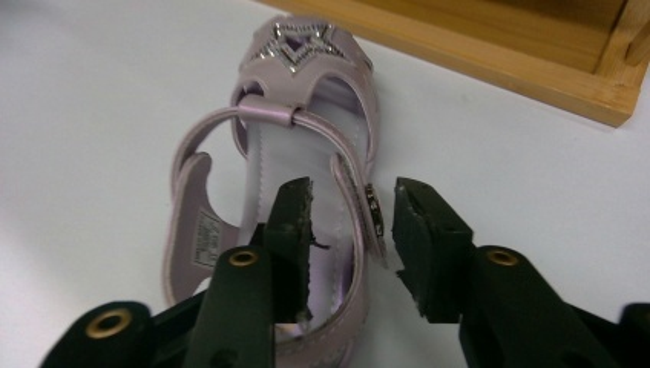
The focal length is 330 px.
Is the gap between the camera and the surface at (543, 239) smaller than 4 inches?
no
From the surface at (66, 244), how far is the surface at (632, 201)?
10.3 inches
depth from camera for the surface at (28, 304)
5.9 inches
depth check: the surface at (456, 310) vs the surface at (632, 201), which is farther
the surface at (632, 201)
